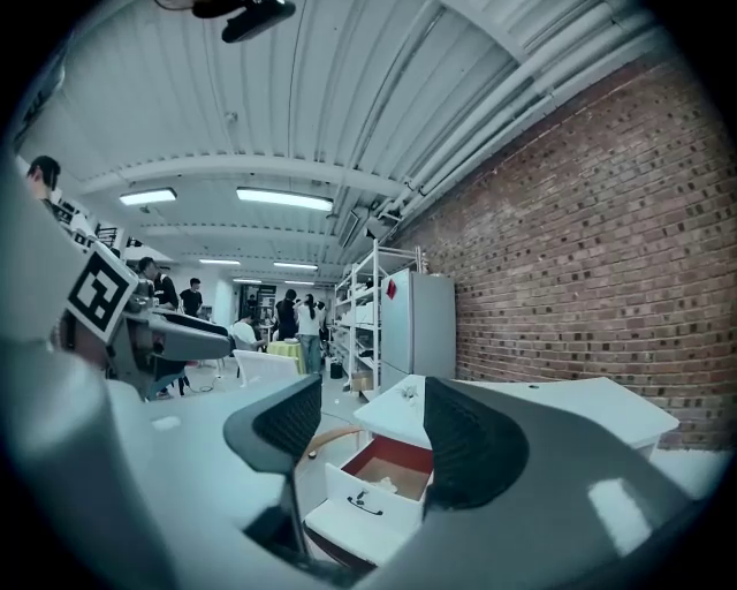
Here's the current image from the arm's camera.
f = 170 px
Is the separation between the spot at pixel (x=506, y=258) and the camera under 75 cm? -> Nope
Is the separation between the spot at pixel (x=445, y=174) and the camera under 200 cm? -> Yep
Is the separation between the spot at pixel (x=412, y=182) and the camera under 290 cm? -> Yep
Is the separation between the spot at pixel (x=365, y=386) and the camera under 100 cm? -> Nope
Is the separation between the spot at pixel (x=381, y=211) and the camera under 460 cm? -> Yep
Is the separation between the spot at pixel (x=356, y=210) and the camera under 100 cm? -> Nope
